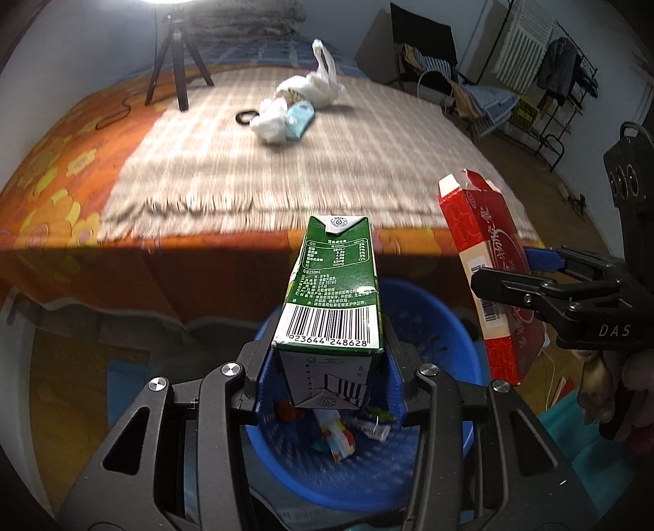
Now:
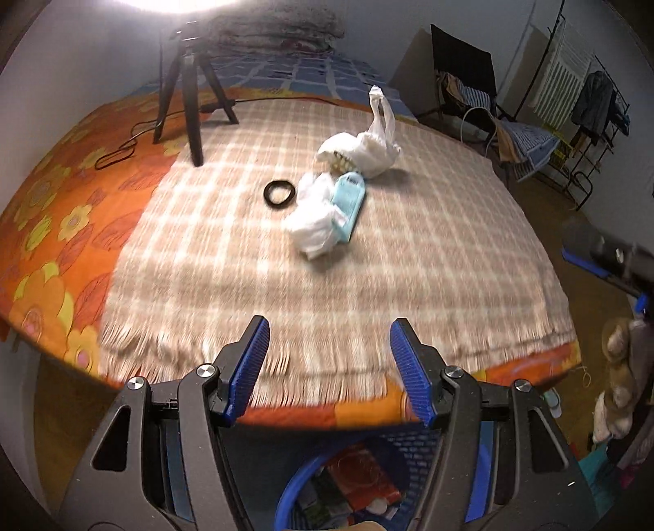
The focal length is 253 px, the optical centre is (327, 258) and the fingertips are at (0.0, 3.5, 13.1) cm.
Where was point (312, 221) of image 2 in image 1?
[269, 119]
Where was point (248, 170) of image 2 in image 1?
[223, 109]
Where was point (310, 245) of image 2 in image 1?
[267, 132]
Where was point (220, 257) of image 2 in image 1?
[203, 151]
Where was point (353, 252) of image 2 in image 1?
[303, 143]
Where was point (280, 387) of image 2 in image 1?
[243, 217]
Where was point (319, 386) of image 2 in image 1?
[275, 216]
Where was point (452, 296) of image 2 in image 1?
[388, 172]
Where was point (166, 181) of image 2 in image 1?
[160, 121]
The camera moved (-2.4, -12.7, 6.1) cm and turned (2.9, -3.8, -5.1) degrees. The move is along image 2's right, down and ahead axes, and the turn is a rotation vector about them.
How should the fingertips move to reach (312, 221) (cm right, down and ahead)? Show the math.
In image 1: (269, 119)
Lens distortion: too large to triangulate
Depth: about 21.5 cm
Right of the camera = (x - centre x) * depth / focal length = (312 - 327) * 21.5 / 253 = -1.3 cm
Down from the camera = (y - centre y) * depth / focal length = (221 - 258) * 21.5 / 253 = -3.1 cm
From the fingertips = (right, down, depth) - fingertips = (-1.3, -3.1, 21.5) - (0.0, 3.5, 13.1) = (-1.3, -6.6, 8.4) cm
Is that point where the fingertips would close? no
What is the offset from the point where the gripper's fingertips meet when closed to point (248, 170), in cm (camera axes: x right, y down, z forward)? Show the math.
In image 1: (223, 109)
Lens distortion: too large to triangulate
Depth: about 29.3 cm
Right of the camera: about -9.9 cm
Down from the camera: about -11.0 cm
From the fingertips = (right, down, depth) - fingertips = (-9.9, -11.0, 29.3) - (0.0, 3.5, 13.1) = (-9.9, -14.5, 16.2) cm
Is that point where the fingertips would close? no
